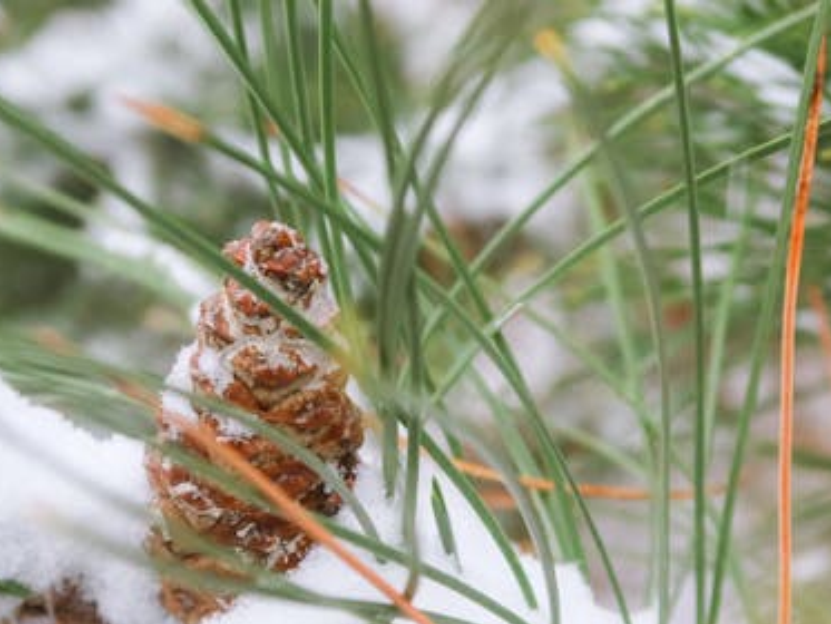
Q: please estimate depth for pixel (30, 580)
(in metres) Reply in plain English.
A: 0.239 m, roughly.
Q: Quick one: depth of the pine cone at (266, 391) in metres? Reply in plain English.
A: Estimated at 0.219 m.
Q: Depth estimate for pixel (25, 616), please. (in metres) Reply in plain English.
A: Somewhere near 0.244 m.
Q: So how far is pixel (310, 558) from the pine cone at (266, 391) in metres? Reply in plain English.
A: Around 0.025 m, point to point.
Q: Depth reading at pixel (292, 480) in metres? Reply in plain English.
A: Maybe 0.223 m.
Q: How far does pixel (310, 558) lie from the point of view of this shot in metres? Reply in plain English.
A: The camera is 0.229 m from pixel (310, 558).
